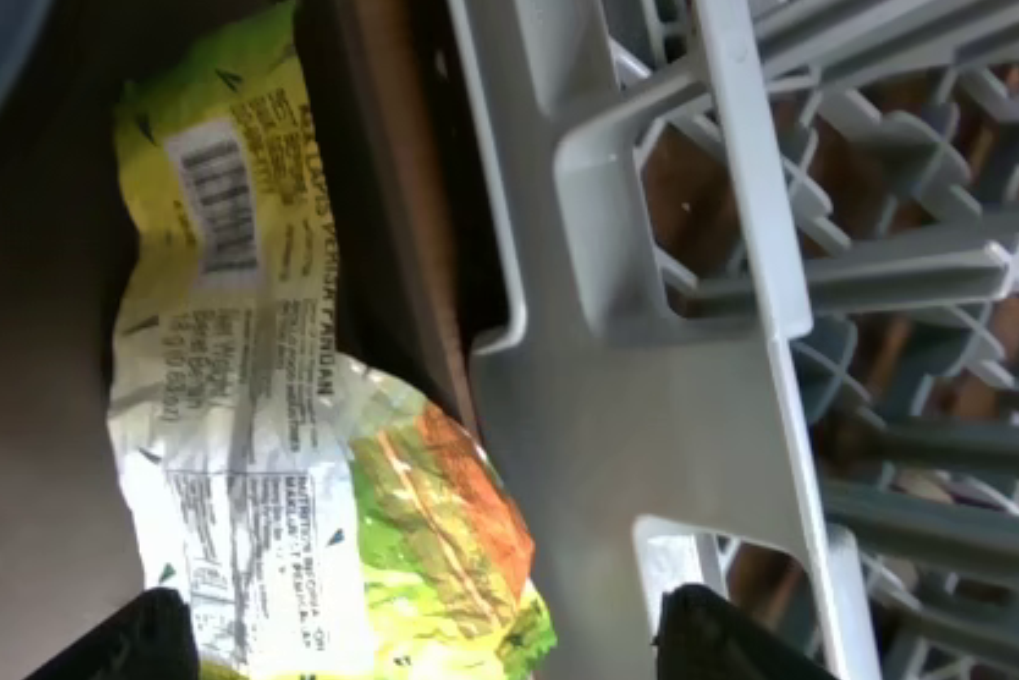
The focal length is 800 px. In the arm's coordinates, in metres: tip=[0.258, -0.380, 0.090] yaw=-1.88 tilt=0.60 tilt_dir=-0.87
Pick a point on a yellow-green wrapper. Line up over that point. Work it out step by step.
Yellow-green wrapper: at (252, 470)
Going straight down, the gripper lands at: (318, 547)
Offset right in the image ≈ -0.012 m
Offset up in the image ≈ 0.013 m
Image right, in the arm's axes = (cos(yaw), sin(yaw)) = (cos(-1.88), sin(-1.88)) = (-0.304, -0.953)
Image up, in the arm's axes = (-sin(yaw), cos(yaw)) = (0.953, -0.304)
Move = offset right × image right + offset up × image up = -0.012 × (-0.304, -0.953) + 0.013 × (0.953, -0.304) = (0.016, 0.007) m
Goal = tip + move = (0.258, -0.380) + (0.016, 0.007) = (0.274, -0.373) m
Distance to move = √(0.016² + 0.007²) = 0.017 m
Lined up already (within 0.02 m)? 0.017 < 0.02, so yes
